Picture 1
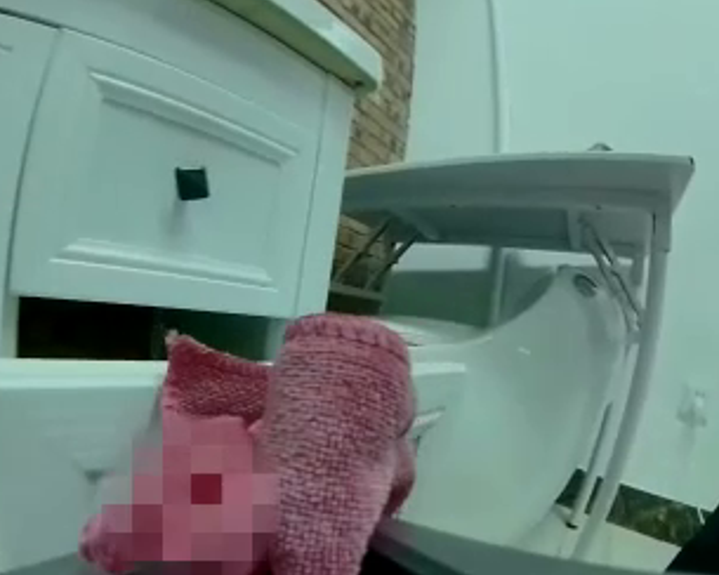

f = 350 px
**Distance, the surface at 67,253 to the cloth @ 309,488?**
Roughly 27.6 cm.

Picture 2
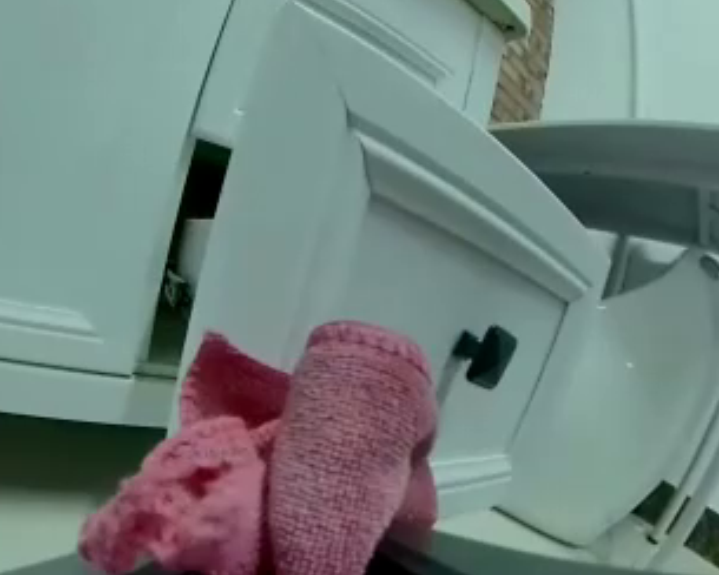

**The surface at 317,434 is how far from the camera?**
About 7.0 cm from the camera.

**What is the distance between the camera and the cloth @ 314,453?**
Somewhere near 6.7 cm.

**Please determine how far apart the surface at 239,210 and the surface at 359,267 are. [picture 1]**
I'd say 80.8 cm.

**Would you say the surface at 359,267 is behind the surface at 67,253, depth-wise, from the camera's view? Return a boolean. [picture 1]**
True

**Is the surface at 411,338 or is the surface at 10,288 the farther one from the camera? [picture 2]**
Farther: the surface at 10,288

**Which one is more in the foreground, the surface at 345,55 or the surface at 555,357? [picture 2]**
The surface at 345,55 sits closer.

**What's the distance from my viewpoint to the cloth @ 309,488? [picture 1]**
It's 6.3 cm away.

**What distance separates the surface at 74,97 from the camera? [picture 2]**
Its depth is about 21.3 cm.

